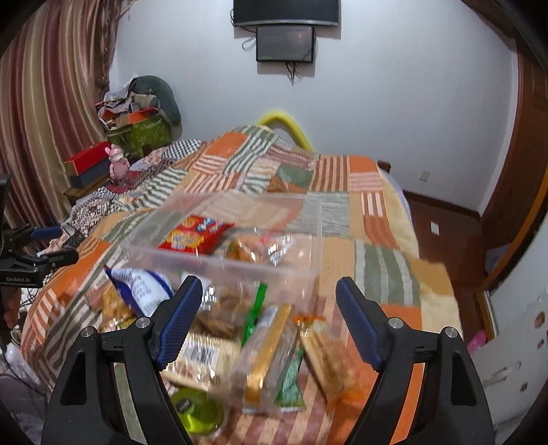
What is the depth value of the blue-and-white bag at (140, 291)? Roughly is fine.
184 millimetres
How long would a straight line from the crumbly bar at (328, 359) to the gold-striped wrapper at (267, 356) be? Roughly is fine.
64 millimetres
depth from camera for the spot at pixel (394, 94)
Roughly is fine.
1081 millimetres
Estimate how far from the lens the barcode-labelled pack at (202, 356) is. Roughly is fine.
160 millimetres
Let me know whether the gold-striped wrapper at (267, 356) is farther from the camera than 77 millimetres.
yes
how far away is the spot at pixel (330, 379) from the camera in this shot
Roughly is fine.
148 millimetres
